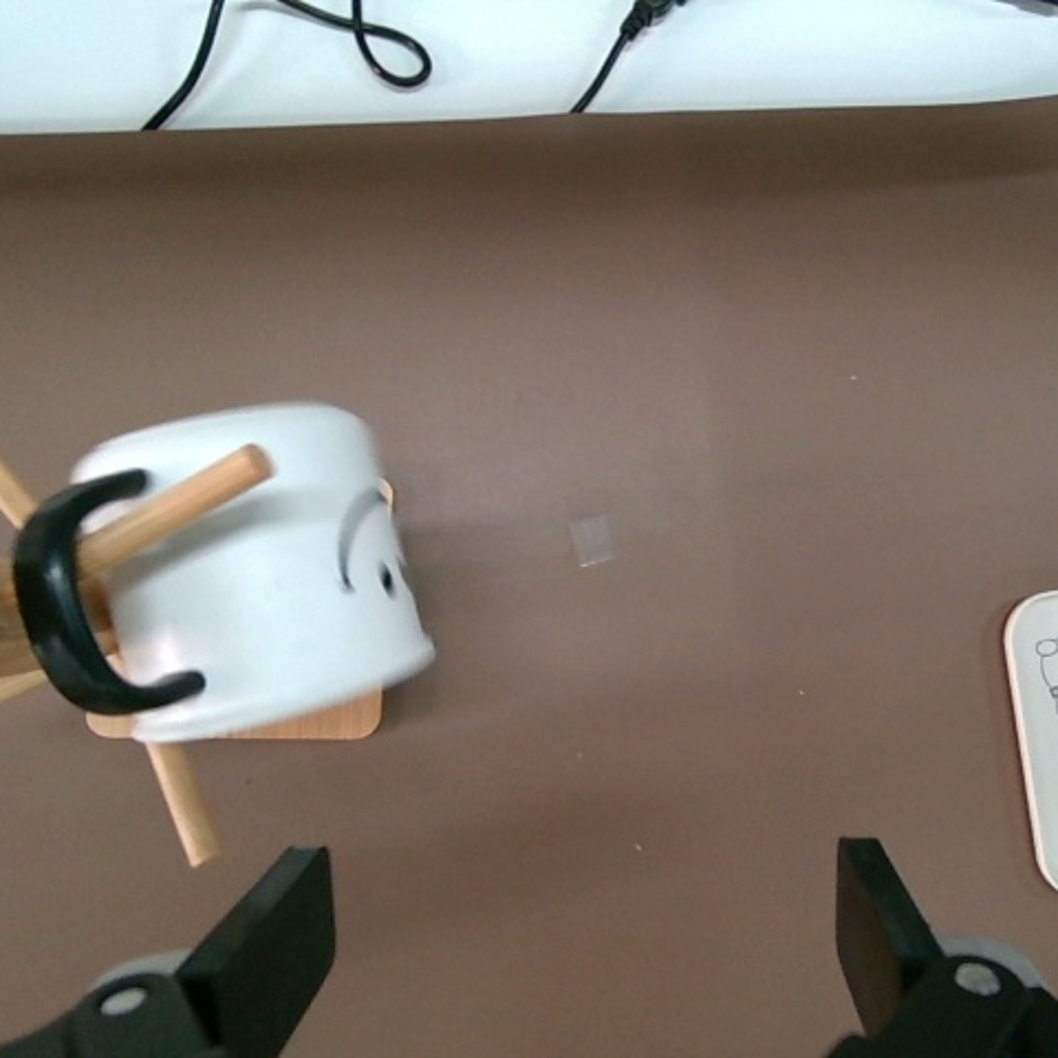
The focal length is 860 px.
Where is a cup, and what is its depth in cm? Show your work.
Pixel: (281, 600)
Edges: (215, 416), (290, 717)
Apparent size = sqrt((290 - 215)^2 + (717 - 416)^2) = 310 px
True size: about 8.4 cm
Distance = focal length * true size / apparent size = 860 * 8.4 / 310 = 23.3 cm
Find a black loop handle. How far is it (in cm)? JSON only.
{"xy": [76, 666], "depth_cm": 20.5}
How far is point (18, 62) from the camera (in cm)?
50.0
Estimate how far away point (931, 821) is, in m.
0.589
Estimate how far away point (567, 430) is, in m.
0.552
